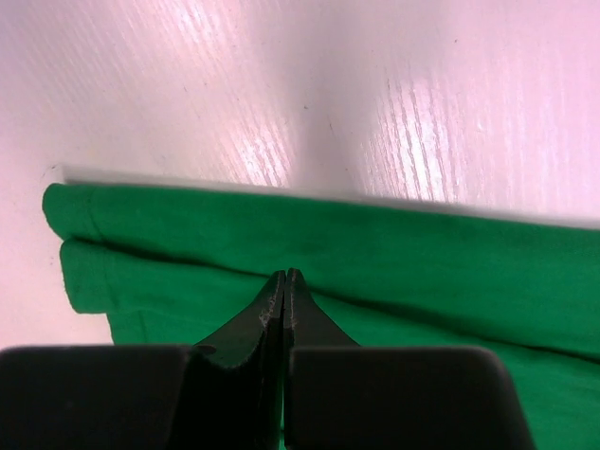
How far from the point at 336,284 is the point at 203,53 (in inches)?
4.33

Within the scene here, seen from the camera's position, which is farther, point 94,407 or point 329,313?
point 329,313

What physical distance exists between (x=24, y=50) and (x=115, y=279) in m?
0.10

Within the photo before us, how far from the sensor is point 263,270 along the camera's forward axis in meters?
0.17

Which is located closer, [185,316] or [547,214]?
[547,214]

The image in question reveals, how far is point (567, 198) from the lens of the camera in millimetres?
143

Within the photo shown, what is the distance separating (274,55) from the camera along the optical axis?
5.14 inches

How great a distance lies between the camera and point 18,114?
15.5cm

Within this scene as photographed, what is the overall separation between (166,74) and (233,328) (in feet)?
0.33

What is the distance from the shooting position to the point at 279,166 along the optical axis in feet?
0.50

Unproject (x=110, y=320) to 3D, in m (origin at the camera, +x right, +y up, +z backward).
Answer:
(-0.102, -0.052, -0.200)

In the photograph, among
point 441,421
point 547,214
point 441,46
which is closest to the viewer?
point 441,421

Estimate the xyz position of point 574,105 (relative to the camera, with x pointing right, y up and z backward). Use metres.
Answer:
(0.094, 0.041, -0.126)

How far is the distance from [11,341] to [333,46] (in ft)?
0.88

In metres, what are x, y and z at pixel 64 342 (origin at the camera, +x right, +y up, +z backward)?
(-0.149, -0.075, -0.235)

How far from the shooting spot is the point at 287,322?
9.2cm

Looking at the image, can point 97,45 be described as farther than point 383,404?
Yes

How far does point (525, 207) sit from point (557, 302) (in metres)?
0.05

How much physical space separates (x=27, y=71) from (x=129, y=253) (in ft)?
0.27

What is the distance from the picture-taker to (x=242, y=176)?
157 millimetres

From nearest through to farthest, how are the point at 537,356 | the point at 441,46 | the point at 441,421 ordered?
the point at 441,421 < the point at 441,46 < the point at 537,356

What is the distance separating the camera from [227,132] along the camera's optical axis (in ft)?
0.48

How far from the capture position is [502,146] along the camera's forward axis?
13.7 cm
